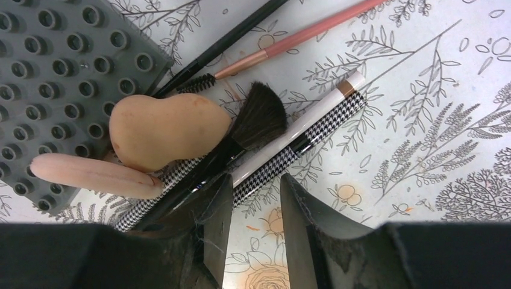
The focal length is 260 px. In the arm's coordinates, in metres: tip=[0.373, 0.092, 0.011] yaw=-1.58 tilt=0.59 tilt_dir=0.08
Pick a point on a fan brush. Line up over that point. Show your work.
Fan brush: at (259, 117)
Going straight down, the gripper lands at: (257, 176)
Gap right in the image ≈ 0.003 m
Gap up in the image ≈ 0.036 m
Image right, in the arm's axes = (cos(yaw), sin(yaw)) = (cos(-1.58), sin(-1.58)) = (-0.009, -1.000)
Image up, in the arm's axes = (-sin(yaw), cos(yaw)) = (1.000, -0.009)
Move = gap right · image right + gap up · image up = 0.003 · (-0.009, -1.000) + 0.036 · (1.000, -0.009) = (0.036, -0.003) m
New position = tip + move = (0.373, 0.092) + (0.036, -0.003) = (0.409, 0.089) m
Length of the move = √(0.036² + (-0.003)²) = 0.036 m
Lined up before the move (within 0.02 m)? 0.036 ≥ 0.02, so no
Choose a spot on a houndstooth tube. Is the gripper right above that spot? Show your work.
Houndstooth tube: at (328, 125)
Going straight down, the gripper lands at: (257, 176)
Gap right in the image ≈ 0.040 m
Gap up in the image ≈ 0.030 m
Image right, in the arm's axes = (cos(yaw), sin(yaw)) = (cos(-1.58), sin(-1.58)) = (-0.009, -1.000)
Image up, in the arm's axes = (-sin(yaw), cos(yaw)) = (1.000, -0.009)
Move = gap right · image right + gap up · image up = 0.040 · (-0.009, -1.000) + 0.030 · (1.000, -0.009) = (0.030, -0.040) m
New position = tip + move = (0.373, 0.092) + (0.030, -0.040) = (0.403, 0.052) m
Length of the move = √(0.030² + (-0.040)²) = 0.050 m
Lined up (within 0.02 m)? 0.050 ≥ 0.02, so no
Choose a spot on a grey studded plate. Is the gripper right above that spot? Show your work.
Grey studded plate: at (54, 66)
Going straight down, the gripper lands at: (257, 176)
Gap right in the image ≈ -0.105 m
Gap up in the image ≈ 0.064 m
Image right, in the arm's axes = (cos(yaw), sin(yaw)) = (cos(-1.58), sin(-1.58)) = (-0.009, -1.000)
Image up, in the arm's axes = (-sin(yaw), cos(yaw)) = (1.000, -0.009)
Move = gap right · image right + gap up · image up = -0.105 · (-0.009, -1.000) + 0.064 · (1.000, -0.009) = (0.065, 0.104) m
New position = tip + move = (0.373, 0.092) + (0.065, 0.104) = (0.438, 0.196) m
Length of the move = √(0.065² + 0.104²) = 0.123 m
Lined up (within 0.02 m)? 0.123 ≥ 0.02, so no
